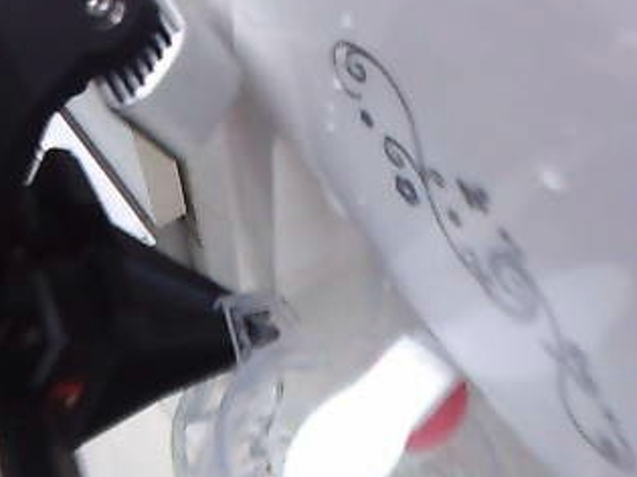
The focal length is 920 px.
Q: Find the real distance, not the image one, between pixel (613, 405) and pixel (290, 261).
A. 0.132 m
B. 0.067 m
A: A.
Q: So how far away from us is pixel (290, 261) in this picture?
A. 0.093 m
B. 0.157 m
C. 0.055 m
D. 0.266 m
A: D.
Q: Which has the larger depth value, pixel (613, 405) or pixel (445, 300)?
A. pixel (613, 405)
B. pixel (445, 300)
A: B.
Q: distance from pixel (615, 29) to pixel (445, 300)?
A. 0.138 m
B. 0.079 m
A: B.
Q: I want to know how far pixel (615, 29) is from the camera.
A. 0.192 m
B. 0.035 m
C. 0.061 m
D. 0.109 m
A: D.
Q: Is pixel (31, 277) in excess of 0.27 m from the lens?
A. Yes
B. No
A: B.
